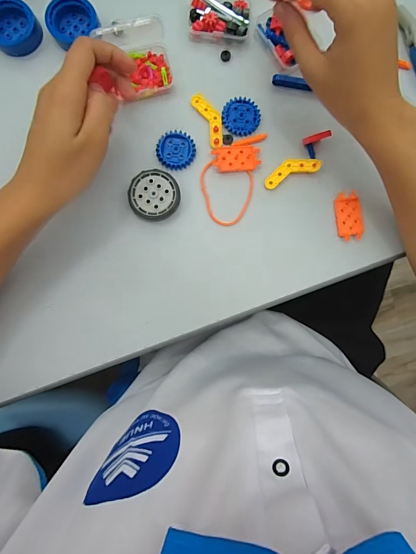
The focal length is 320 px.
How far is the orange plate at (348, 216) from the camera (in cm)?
33.6
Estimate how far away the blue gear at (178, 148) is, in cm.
32.8
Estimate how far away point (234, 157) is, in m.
0.327
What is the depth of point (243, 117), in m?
0.331
